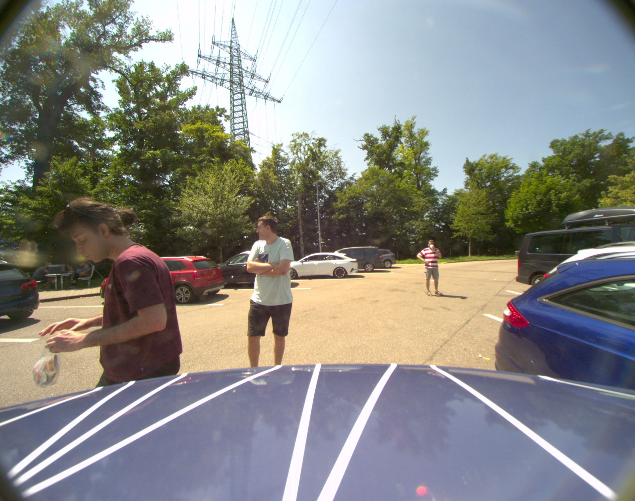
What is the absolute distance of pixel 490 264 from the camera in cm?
1898

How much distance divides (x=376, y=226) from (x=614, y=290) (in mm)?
27555

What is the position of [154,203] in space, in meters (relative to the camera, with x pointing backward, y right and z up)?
(-20.16, -14.86, 4.50)

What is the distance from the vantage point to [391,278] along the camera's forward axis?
12373 millimetres

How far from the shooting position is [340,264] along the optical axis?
471 inches

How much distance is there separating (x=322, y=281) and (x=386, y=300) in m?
5.15

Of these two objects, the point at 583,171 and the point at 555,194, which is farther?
the point at 583,171

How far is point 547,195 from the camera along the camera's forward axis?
24.0m

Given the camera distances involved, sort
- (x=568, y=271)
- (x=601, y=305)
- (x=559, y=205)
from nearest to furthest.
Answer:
(x=601, y=305) < (x=568, y=271) < (x=559, y=205)

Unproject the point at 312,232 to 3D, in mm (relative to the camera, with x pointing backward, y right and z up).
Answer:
(-27892, -784, 2613)

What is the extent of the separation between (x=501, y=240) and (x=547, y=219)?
12.8 meters

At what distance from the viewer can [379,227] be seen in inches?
1112

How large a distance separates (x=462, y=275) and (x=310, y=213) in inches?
800

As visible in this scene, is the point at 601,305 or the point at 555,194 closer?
the point at 601,305

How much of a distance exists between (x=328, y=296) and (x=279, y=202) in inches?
897

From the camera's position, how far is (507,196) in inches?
1493

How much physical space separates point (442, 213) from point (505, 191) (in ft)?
41.1

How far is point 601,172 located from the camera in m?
44.3

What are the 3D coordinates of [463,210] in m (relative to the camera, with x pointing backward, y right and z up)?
(-25.95, 16.82, 4.96)

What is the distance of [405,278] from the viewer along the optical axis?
466 inches

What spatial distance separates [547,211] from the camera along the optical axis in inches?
930

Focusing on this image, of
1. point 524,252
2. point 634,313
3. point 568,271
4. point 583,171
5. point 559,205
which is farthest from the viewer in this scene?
point 583,171

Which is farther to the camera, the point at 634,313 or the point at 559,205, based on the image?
the point at 559,205
